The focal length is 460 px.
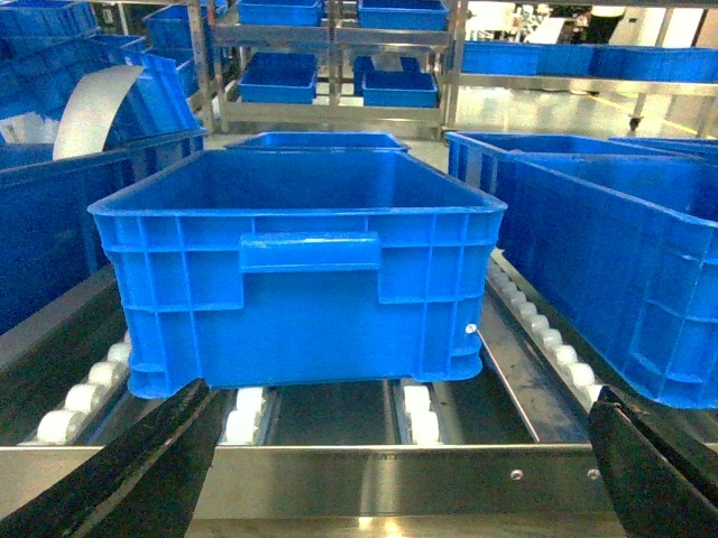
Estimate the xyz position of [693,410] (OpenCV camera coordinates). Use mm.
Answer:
(296, 120, 408)

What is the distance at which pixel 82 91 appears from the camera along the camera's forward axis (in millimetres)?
659

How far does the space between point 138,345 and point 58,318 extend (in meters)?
0.175

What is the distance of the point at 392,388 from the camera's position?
0.423 m

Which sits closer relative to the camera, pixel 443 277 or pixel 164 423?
pixel 164 423

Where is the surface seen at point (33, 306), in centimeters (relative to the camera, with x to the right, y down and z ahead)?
(-36.2, 2.9, 48.6)

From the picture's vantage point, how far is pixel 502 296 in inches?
24.97

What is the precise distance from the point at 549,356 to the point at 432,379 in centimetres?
16.5

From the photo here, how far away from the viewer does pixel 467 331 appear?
395mm

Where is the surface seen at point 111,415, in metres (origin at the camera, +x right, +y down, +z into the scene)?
(-0.225, 0.120, 0.395)

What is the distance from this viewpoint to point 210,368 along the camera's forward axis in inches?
14.60

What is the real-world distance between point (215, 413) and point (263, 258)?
228 millimetres

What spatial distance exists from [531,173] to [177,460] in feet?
2.083

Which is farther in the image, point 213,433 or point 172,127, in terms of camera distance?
point 172,127

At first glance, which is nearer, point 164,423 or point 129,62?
point 164,423

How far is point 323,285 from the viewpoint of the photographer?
1.152 ft

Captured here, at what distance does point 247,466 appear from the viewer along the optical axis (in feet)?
0.997

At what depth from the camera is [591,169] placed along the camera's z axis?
71.7 centimetres

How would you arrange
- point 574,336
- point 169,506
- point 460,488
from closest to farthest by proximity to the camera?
point 169,506
point 460,488
point 574,336

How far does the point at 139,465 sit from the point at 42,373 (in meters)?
0.446

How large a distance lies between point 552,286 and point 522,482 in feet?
1.031

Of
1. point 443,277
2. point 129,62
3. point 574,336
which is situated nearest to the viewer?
point 443,277

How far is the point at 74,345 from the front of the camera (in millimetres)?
474
